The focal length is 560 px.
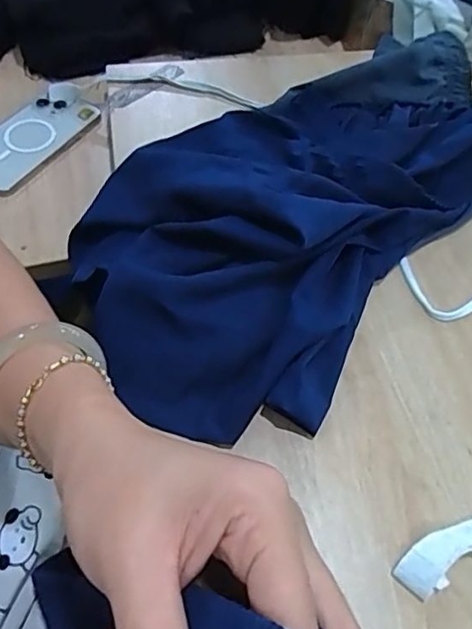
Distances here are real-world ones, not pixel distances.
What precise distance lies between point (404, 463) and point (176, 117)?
0.41 metres

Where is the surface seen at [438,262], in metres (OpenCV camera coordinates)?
(0.184, -0.048, 0.510)

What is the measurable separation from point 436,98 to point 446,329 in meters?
0.25

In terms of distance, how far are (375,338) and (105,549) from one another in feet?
1.08

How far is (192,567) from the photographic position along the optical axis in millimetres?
178

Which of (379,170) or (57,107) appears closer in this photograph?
(379,170)

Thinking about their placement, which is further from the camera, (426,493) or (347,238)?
(347,238)

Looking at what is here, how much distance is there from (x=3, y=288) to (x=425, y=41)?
496mm

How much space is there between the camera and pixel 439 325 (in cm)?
47.5

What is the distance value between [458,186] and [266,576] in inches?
16.94

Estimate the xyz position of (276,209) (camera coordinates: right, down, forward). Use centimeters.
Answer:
(3.0, -7.9, 41.3)

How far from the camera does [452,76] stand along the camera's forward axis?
58.6 centimetres

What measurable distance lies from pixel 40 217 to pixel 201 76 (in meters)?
0.24

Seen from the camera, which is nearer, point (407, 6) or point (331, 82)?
point (331, 82)

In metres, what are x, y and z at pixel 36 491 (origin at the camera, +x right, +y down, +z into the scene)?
(-0.142, 0.125, 0.409)

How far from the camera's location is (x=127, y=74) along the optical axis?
62.1 centimetres

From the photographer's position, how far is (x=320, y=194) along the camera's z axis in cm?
44.5

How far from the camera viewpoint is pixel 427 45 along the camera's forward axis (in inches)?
22.32

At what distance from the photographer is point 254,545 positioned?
169 mm

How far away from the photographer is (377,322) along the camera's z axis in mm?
470

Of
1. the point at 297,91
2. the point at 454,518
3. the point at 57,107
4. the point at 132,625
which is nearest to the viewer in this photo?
the point at 132,625

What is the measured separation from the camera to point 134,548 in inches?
6.78

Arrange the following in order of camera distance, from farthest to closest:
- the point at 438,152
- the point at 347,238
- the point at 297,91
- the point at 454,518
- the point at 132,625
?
the point at 297,91 > the point at 438,152 > the point at 347,238 > the point at 454,518 > the point at 132,625
